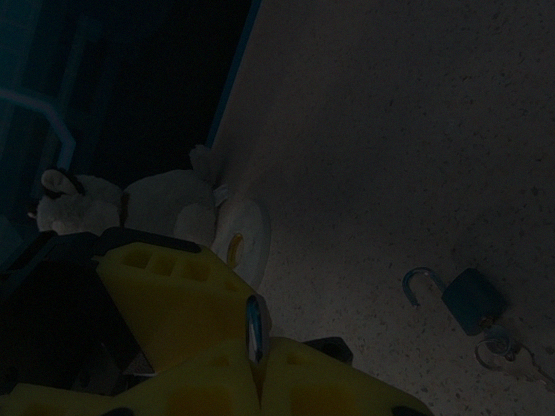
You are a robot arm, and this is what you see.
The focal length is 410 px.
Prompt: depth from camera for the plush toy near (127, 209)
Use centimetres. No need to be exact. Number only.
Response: 52

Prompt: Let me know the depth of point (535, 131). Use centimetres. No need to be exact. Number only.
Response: 22

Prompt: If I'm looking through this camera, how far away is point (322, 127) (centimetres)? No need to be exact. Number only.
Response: 39

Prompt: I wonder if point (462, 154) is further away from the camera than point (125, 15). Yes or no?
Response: no

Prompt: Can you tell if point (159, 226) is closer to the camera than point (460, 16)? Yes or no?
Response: no

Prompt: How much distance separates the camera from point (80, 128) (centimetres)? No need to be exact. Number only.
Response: 65

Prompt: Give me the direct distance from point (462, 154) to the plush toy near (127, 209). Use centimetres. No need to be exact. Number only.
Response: 41

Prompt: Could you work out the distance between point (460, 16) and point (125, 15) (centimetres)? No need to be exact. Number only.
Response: 54

